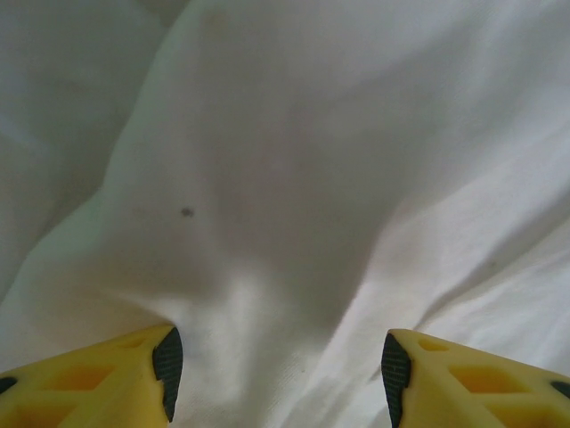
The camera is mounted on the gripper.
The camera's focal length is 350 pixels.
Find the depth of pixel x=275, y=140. 8.8 cm.
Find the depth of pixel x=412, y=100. 9.4 cm.
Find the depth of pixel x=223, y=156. 8.7 cm.
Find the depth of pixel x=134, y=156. 8.1 cm.
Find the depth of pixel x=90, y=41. 7.1 cm.
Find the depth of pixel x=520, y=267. 13.1 cm.
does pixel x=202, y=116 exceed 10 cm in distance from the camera No.
